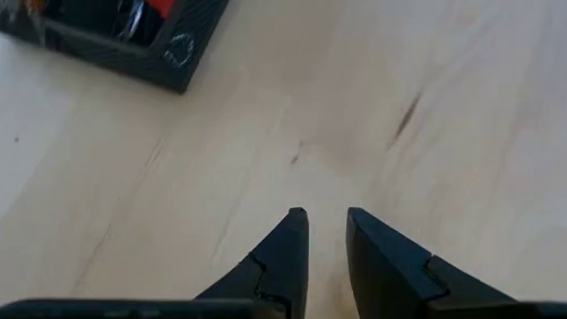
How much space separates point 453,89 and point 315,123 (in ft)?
0.209

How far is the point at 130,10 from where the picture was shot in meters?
0.179

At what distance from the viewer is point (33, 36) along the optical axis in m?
0.171

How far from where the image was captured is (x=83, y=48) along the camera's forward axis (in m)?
0.166

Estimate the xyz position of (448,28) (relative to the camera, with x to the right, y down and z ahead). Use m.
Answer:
(0.078, -0.061, 0.172)

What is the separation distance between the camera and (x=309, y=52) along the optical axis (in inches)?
6.71

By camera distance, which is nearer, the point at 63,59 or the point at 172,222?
the point at 172,222

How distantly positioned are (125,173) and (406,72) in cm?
13.2

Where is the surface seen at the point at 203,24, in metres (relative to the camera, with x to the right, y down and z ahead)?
(-0.037, -0.063, 0.170)

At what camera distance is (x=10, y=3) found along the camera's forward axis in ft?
0.535

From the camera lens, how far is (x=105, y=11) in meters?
0.177

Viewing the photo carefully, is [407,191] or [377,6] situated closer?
[407,191]

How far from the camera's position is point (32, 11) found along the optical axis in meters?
0.162

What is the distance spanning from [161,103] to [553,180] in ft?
0.561

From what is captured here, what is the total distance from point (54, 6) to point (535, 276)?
23.4 cm

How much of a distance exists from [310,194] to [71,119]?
11.5 cm

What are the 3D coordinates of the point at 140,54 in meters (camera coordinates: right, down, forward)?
(-0.061, -0.045, 0.156)

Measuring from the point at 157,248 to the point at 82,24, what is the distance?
11.2 cm

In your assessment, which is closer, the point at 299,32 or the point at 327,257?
the point at 327,257

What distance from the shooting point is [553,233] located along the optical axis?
0.143 metres

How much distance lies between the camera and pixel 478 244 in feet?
0.467
